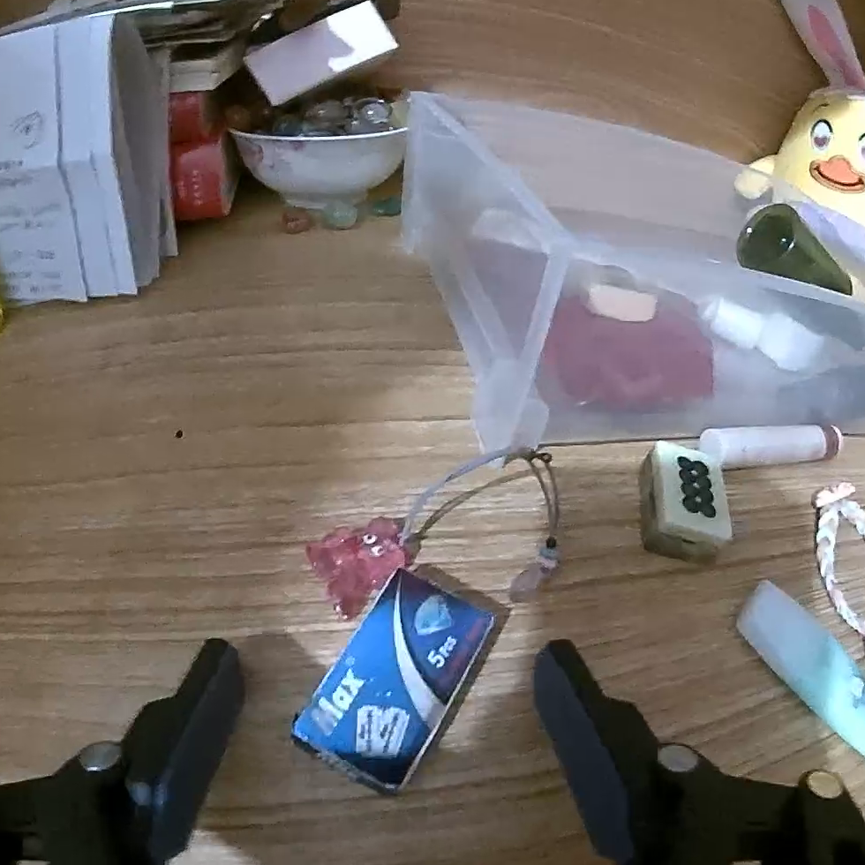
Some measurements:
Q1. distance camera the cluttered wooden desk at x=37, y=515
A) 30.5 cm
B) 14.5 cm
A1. B

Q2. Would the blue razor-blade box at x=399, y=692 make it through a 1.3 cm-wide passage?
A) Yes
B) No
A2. B

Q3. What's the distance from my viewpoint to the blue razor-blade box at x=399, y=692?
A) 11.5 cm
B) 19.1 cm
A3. A

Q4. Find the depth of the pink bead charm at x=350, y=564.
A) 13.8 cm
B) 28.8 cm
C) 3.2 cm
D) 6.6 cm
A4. A

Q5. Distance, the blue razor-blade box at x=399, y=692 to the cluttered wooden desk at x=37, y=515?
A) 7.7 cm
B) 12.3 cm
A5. B

